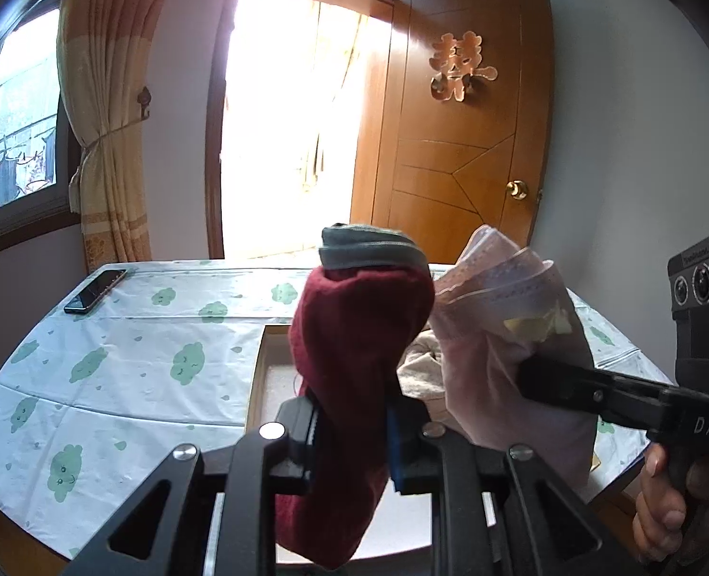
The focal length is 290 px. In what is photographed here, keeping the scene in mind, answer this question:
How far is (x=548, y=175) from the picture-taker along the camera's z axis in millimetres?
792

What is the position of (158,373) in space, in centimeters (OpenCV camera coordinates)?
(-22.7, 9.6, 26.9)

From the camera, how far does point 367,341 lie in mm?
101

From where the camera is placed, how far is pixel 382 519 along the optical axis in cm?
16.9

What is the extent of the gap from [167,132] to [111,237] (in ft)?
1.40

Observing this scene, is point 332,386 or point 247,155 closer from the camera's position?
point 332,386

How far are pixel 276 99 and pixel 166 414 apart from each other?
2.66 meters

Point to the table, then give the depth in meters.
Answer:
(124,348), 0.290 meters

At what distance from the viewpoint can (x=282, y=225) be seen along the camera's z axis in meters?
2.69

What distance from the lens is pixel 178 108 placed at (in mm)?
762

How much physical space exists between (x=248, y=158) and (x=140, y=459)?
2.54 metres

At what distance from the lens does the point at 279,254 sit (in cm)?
275.3

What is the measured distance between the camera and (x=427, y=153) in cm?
109.4

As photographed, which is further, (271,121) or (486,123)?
(271,121)

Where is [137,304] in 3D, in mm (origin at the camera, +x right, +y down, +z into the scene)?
(-360, 23, 384)

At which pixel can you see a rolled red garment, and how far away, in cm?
[357, 357], 10.0 cm

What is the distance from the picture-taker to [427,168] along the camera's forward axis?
111.6 centimetres
